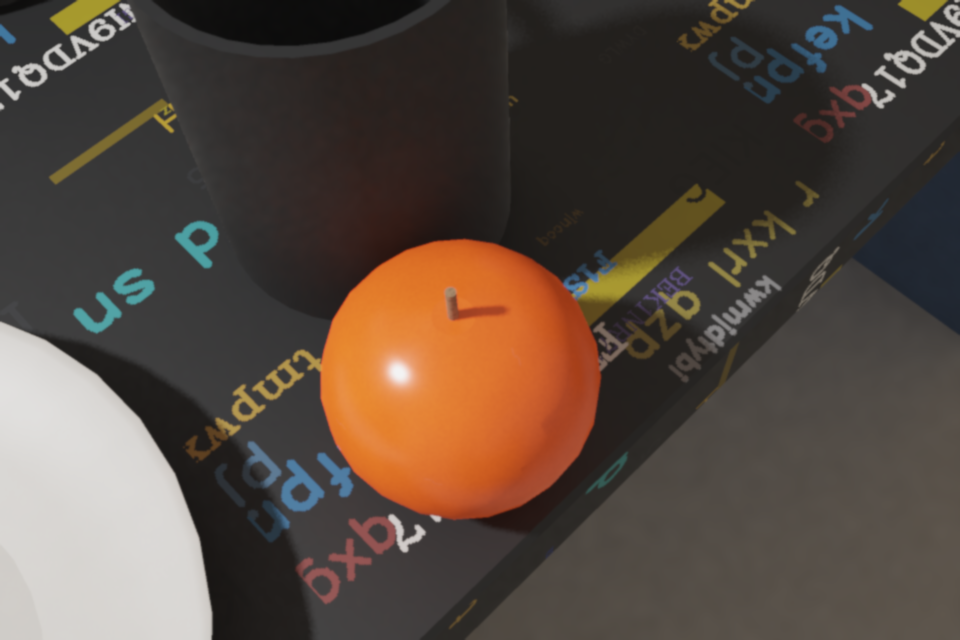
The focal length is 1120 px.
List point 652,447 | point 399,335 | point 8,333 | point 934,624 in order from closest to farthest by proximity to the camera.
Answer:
point 399,335 → point 8,333 → point 652,447 → point 934,624

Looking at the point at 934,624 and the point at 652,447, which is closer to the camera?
the point at 652,447

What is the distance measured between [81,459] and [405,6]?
0.150 m

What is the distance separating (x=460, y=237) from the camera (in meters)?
0.294

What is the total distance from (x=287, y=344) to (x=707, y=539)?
781 millimetres

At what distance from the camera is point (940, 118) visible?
338 millimetres

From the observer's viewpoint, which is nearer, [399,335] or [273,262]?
[399,335]

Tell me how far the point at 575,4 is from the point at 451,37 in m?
0.146

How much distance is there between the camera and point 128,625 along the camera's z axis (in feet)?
0.847

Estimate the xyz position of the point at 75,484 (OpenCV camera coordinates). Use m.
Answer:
(-0.100, 0.041, 0.276)

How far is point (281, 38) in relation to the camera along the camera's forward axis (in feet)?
1.045

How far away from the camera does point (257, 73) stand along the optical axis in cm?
22.3

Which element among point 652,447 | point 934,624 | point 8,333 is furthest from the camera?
point 934,624

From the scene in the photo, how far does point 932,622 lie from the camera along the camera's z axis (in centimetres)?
97.5

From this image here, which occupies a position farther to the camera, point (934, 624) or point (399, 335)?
point (934, 624)

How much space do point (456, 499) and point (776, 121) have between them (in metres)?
0.166

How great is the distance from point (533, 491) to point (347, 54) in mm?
105

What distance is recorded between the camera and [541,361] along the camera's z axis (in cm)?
24.1

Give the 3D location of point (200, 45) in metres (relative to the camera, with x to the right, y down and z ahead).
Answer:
(-0.055, -0.054, 0.221)

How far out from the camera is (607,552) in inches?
40.02

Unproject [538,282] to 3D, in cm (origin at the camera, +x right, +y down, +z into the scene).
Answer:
(1.3, -0.8, 25.2)

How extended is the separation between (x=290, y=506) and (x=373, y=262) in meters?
0.066

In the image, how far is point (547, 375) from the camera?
24.1cm
